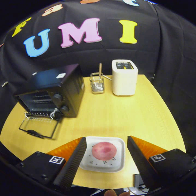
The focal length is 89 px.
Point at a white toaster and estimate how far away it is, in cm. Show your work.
Location: (124, 77)
Endpoints: (111, 77), (137, 78)
Span in the image = √((137 - 111)² + (78 - 77)²) = 26 px
Real span ≈ 11.9 cm
Depth = focal length × real span / span in the image = 89 × 11.9 / 26 = 40.7 cm
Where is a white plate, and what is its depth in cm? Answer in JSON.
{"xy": [118, 163], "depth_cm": 21.5}
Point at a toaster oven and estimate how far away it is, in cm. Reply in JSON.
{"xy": [50, 92], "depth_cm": 26.5}
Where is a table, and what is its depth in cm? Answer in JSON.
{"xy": [110, 114], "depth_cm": 38.5}
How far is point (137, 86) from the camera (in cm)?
53.2
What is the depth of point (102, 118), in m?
0.372
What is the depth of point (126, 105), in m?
0.419
